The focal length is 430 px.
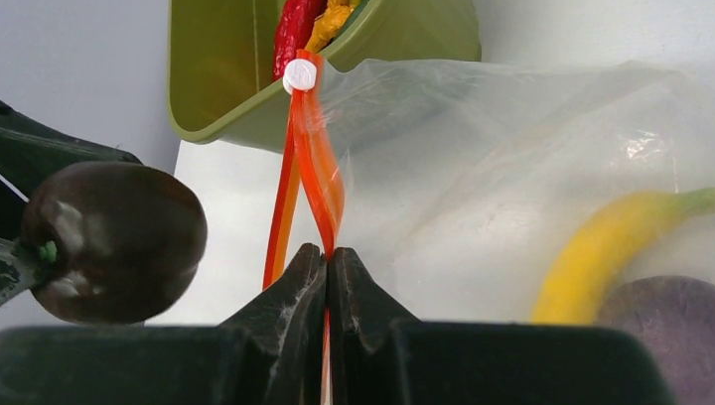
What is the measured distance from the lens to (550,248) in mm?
327

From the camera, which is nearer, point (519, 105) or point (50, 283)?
point (50, 283)

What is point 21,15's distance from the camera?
1.810ft

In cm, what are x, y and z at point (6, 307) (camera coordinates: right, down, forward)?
(-50.6, 15.1, 58.5)

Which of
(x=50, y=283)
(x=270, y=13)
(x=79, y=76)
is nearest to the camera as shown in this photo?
(x=50, y=283)

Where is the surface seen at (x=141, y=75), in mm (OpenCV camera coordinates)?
(-348, -204, 669)

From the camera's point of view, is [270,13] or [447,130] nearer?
[447,130]

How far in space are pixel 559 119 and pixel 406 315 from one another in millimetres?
305

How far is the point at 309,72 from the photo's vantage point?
0.454ft

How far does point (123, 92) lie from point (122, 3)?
0.439 feet

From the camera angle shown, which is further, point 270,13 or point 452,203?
point 270,13

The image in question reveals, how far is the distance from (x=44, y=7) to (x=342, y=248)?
0.673 m

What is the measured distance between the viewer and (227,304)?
558mm

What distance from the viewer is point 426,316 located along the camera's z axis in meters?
0.374

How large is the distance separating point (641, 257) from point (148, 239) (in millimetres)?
292

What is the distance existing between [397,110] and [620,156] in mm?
181

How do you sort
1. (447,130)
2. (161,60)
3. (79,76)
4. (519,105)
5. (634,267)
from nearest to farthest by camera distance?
1. (634,267)
2. (519,105)
3. (447,130)
4. (79,76)
5. (161,60)

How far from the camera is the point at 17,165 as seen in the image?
0.190 m

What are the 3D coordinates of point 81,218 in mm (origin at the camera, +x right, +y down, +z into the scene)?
(-91, 5, 136)

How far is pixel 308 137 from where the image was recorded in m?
0.142

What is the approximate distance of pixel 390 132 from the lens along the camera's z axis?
41.0 centimetres

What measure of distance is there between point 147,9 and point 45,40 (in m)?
0.157

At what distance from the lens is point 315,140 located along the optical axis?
143 mm
